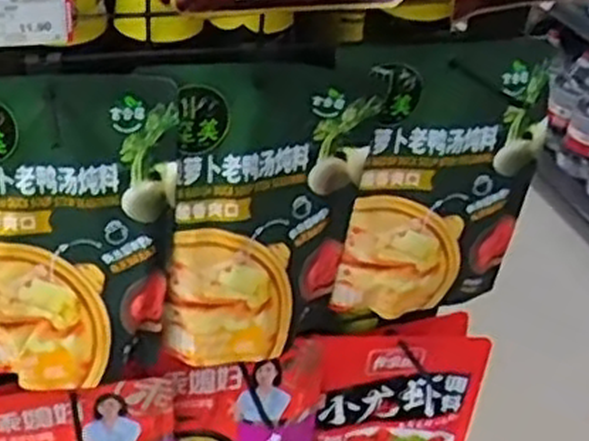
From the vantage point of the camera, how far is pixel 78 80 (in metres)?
0.541

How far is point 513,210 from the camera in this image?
707 millimetres

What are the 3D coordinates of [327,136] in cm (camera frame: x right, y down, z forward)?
(2.5, -6.5, 62.8)

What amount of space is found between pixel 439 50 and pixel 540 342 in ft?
5.230

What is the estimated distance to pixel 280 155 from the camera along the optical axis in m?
0.619

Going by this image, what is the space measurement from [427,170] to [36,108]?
308 millimetres

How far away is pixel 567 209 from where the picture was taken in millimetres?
2301

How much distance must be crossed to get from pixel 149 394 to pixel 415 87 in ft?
1.161

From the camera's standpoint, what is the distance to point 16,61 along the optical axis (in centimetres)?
52.2

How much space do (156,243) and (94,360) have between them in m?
0.108

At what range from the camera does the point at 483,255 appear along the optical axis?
0.729m

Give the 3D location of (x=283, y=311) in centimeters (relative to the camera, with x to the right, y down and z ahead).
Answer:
(-1.0, 7.5, 67.5)

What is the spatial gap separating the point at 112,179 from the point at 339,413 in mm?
380

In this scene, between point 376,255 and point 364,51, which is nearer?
point 364,51

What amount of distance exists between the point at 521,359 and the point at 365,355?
1.331 metres

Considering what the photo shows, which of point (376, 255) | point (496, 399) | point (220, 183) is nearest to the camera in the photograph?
point (220, 183)

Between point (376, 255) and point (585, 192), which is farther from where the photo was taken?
point (585, 192)

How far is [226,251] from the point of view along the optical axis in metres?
0.631

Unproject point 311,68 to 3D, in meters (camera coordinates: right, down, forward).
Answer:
(0.012, -0.109, 0.581)

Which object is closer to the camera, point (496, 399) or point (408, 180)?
point (408, 180)

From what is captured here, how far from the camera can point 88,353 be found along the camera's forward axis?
63.0cm

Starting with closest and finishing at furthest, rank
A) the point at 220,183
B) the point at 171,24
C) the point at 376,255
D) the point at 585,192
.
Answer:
the point at 171,24 < the point at 220,183 < the point at 376,255 < the point at 585,192

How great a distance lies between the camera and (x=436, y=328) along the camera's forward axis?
78.9 cm
